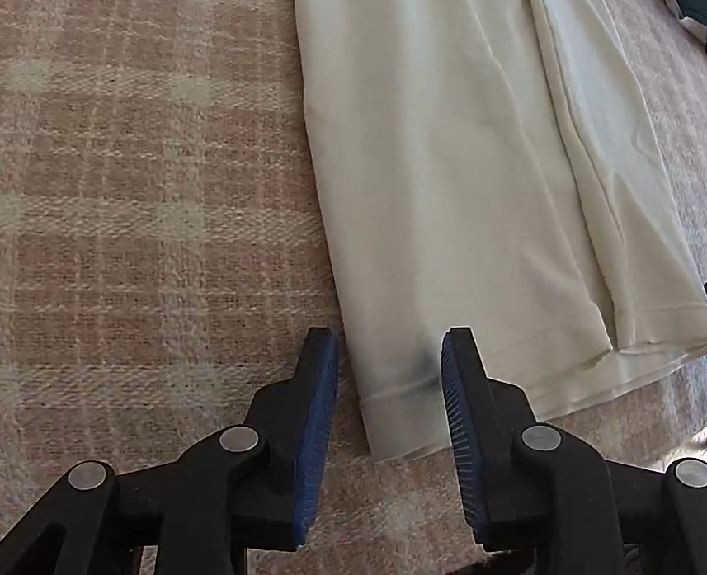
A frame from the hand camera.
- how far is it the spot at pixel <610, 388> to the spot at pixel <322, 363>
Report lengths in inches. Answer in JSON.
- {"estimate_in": 4.7}
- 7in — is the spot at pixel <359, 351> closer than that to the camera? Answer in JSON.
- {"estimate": true}
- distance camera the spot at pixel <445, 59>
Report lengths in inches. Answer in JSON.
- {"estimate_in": 6.6}
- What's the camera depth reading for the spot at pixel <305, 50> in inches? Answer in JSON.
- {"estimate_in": 5.7}
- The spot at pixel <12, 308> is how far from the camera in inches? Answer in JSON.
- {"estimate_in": 3.9}
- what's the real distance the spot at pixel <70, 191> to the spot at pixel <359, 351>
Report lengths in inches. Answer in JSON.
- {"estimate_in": 3.3}
